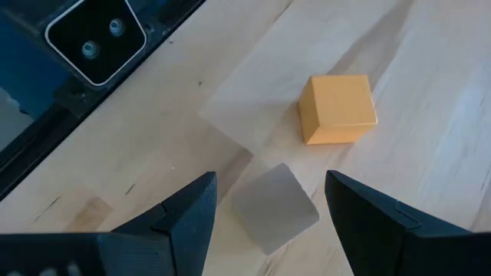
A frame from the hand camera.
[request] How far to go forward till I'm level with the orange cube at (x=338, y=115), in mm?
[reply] 25 mm.
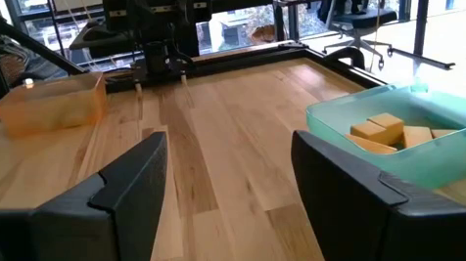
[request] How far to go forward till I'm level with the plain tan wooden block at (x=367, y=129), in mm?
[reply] 248 mm.
